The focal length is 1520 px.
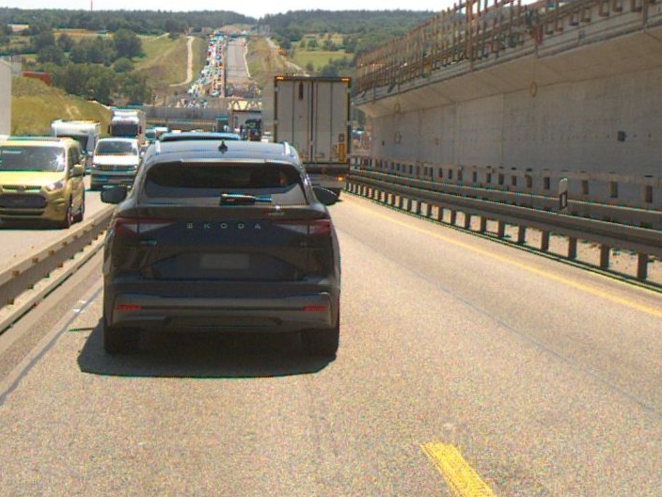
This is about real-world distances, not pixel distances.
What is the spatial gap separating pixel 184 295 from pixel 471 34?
39.7 metres

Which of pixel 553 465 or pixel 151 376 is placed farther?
pixel 151 376

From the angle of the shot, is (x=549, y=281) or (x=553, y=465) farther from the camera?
(x=549, y=281)

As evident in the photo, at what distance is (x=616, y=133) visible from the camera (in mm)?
35687

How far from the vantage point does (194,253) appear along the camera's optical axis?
10339mm

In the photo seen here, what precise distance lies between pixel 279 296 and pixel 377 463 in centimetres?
312

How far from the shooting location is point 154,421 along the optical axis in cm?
869

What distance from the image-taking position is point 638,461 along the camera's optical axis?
7.89 metres

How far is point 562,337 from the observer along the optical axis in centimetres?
1316

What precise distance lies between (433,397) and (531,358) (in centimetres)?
235

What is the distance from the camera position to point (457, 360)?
38.1 ft

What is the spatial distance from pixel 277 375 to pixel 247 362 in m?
0.59

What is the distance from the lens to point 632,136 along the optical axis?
34.6 meters

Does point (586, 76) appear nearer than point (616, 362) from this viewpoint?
No

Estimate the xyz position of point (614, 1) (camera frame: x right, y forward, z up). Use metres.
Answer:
(5.91, 31.75, 4.90)

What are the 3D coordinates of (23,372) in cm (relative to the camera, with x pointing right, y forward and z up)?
(-216, 1063, -82)

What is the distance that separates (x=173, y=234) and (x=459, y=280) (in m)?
8.94

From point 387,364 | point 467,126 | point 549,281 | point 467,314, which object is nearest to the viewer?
point 387,364

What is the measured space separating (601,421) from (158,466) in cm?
293

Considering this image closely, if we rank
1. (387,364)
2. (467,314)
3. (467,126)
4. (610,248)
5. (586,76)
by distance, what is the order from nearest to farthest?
(387,364), (467,314), (610,248), (586,76), (467,126)

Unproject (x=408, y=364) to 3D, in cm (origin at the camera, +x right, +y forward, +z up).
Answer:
(57, 1126, -81)

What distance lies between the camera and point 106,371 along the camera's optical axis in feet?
35.0

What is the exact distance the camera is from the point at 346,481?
7360 mm
